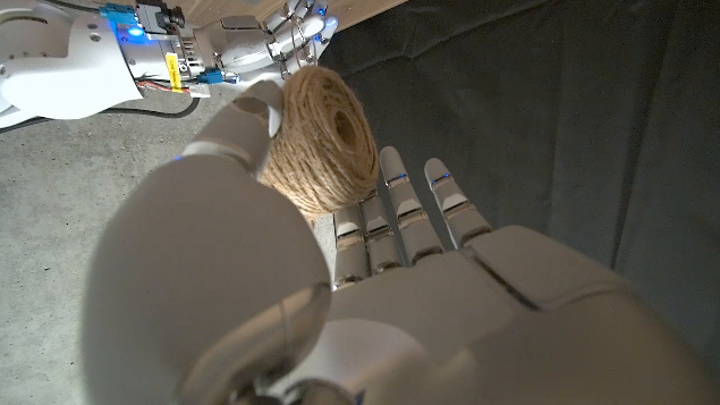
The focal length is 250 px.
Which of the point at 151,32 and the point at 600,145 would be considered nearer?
the point at 151,32

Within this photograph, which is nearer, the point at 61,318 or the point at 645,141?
the point at 645,141

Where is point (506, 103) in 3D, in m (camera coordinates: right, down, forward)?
(0.259, -0.160, 0.460)

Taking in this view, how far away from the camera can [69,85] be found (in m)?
0.24

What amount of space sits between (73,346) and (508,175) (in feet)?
3.41

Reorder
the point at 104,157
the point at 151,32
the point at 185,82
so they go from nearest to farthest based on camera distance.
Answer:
1. the point at 151,32
2. the point at 185,82
3. the point at 104,157

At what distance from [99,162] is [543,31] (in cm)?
92.2

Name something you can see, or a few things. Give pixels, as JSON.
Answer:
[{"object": "spool", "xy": [325, 137]}]

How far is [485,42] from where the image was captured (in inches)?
18.47

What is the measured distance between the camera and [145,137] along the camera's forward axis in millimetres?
631

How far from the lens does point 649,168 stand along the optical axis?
34.4 cm

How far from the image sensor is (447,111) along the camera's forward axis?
546mm

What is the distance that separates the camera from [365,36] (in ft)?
2.27

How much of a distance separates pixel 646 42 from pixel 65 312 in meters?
1.15

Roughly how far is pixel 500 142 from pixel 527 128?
0.05m

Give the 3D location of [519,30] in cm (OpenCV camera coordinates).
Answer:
(26.1, -25.8, 42.7)

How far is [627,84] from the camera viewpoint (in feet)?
1.14

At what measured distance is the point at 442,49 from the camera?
20.96 inches
